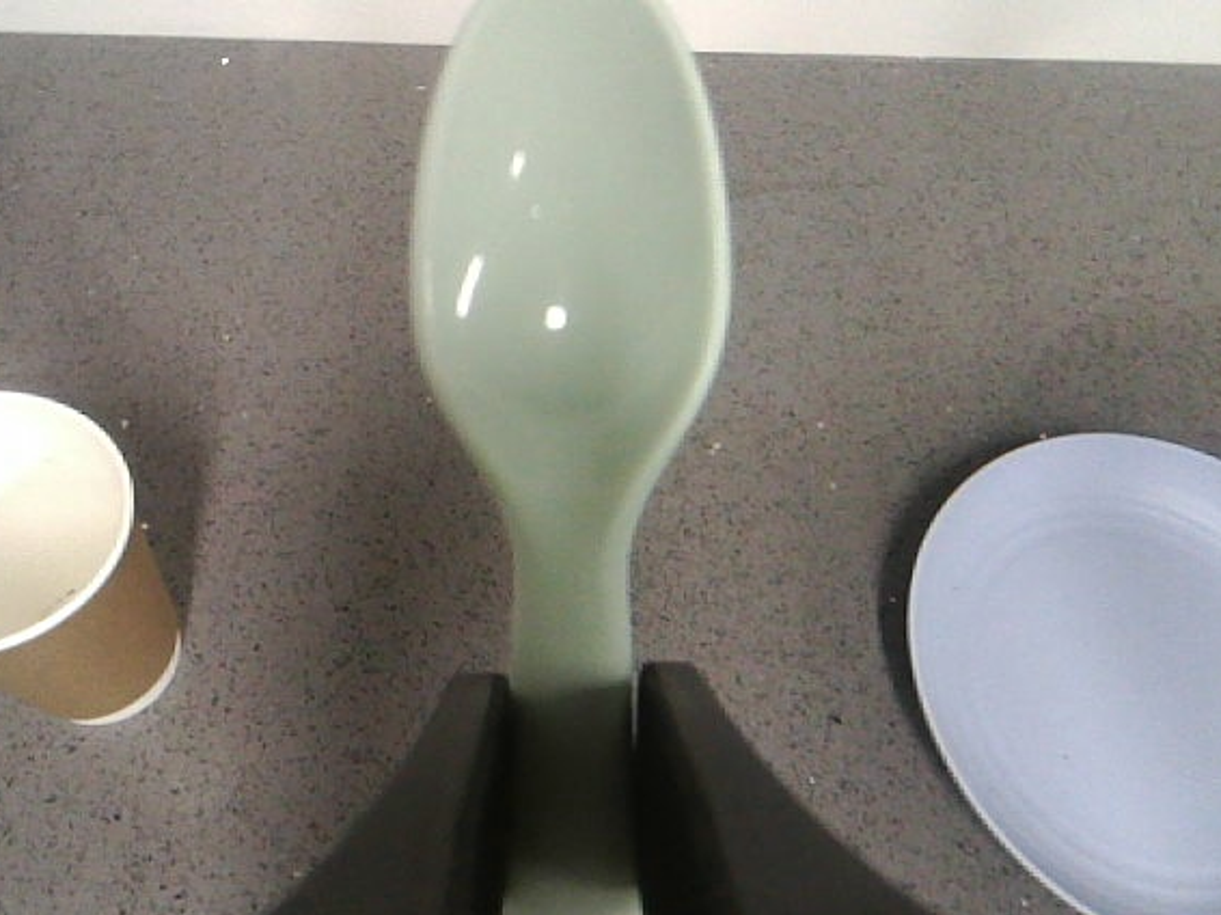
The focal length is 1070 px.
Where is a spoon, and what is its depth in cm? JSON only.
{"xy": [570, 257], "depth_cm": 15.7}
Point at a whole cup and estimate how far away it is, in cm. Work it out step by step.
Pixel: (29, 566)
Endpoints: (40, 398), (40, 708)
Apparent span = 708 − 398 = 310 px
Physical span ≈ 10.9 cm
Depth = focal length × physical span / apparent span = 1070 × 10.9 / 310 = 37.6 cm
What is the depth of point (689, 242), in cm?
14.1
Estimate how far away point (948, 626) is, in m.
0.455
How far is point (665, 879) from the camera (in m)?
0.095
